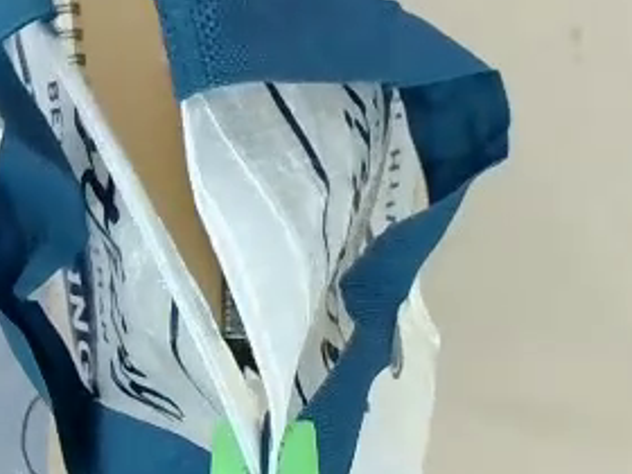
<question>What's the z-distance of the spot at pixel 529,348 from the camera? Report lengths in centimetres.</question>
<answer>around 49.8 centimetres</answer>
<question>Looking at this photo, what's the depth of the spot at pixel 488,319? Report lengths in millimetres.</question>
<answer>around 499 millimetres</answer>
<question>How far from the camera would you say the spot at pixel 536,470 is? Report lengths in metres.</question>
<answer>around 0.507 metres</answer>
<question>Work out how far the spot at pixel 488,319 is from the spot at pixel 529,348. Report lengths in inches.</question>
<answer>around 1.3 inches</answer>
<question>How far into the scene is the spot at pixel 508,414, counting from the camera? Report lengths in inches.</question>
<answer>around 19.9 inches</answer>
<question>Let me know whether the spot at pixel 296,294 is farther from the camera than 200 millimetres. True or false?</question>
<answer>false</answer>
